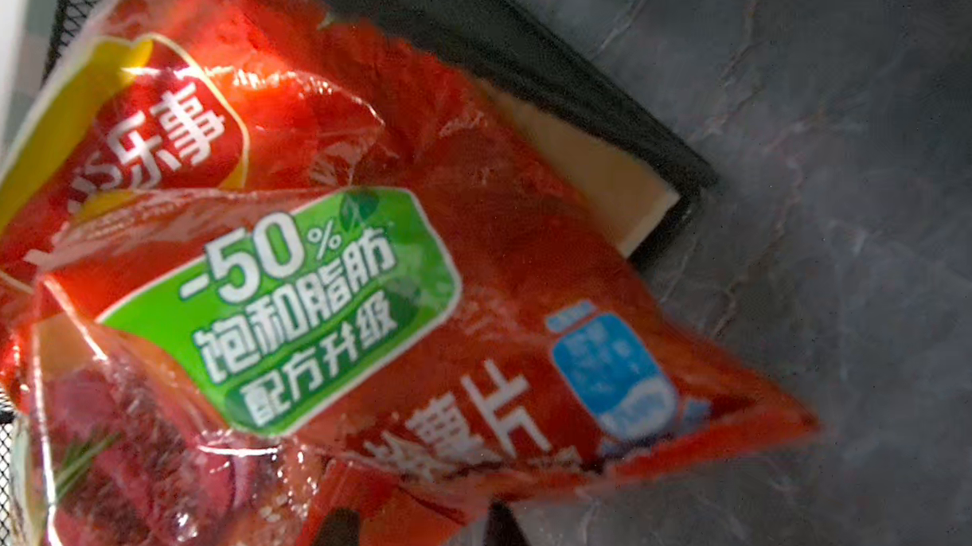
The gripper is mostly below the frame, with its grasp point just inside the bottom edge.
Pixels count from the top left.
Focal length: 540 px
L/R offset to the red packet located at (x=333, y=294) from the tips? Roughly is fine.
Left 14 mm

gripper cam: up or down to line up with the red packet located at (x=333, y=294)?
Up

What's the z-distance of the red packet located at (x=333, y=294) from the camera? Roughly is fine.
88 mm

